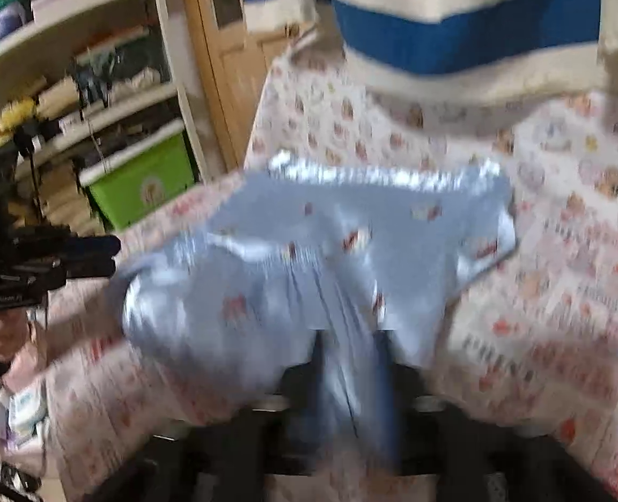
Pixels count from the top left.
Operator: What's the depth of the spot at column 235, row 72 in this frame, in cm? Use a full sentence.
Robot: The spot at column 235, row 72 is at a depth of 103.8cm.
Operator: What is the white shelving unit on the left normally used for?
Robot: Storing things
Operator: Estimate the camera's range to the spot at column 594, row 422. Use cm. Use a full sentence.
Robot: Along the camera's viewing axis, the spot at column 594, row 422 is 11.0cm out.
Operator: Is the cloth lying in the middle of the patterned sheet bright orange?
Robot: No, that cloth is light blue.
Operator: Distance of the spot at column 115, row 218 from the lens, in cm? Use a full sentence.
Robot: Relative to the camera, the spot at column 115, row 218 sits at a depth of 111.1cm.
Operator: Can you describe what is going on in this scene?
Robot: A piece of light blue fabric with small printed pictures is spread, partly folded, on a pale sheet covered in a reddish and brown print. Dark gripper parts are visible at the bottom, and another dark mechanical part reaches in from the left. Behind them are cluttered shelves, a wooden door and a blue and white cloth.
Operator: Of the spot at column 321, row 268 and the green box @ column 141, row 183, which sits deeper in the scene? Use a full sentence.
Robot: Of the spot at column 321, row 268 and the green box @ column 141, row 183, the one with the larger depth is the green box @ column 141, row 183.
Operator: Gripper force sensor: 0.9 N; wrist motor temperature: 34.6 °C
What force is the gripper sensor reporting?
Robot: The gripper force sensor reports 0.9 N.
